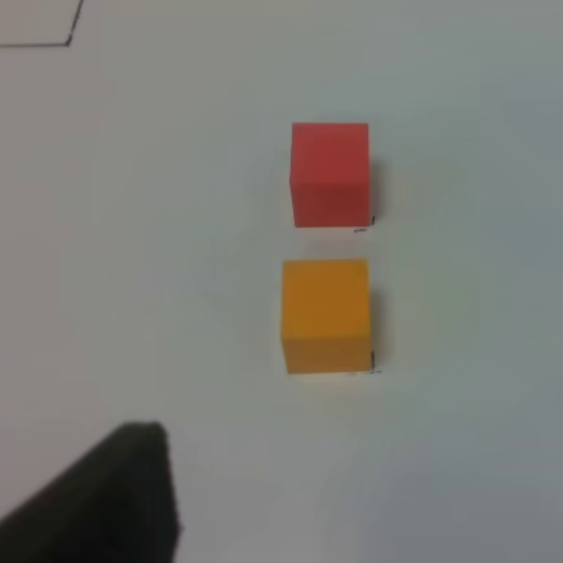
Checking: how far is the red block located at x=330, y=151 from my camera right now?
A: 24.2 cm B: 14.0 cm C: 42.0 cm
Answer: C
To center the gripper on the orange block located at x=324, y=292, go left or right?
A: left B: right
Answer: A
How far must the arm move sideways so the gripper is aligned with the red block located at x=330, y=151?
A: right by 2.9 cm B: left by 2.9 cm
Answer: B
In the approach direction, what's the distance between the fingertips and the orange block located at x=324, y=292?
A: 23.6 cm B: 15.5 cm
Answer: A
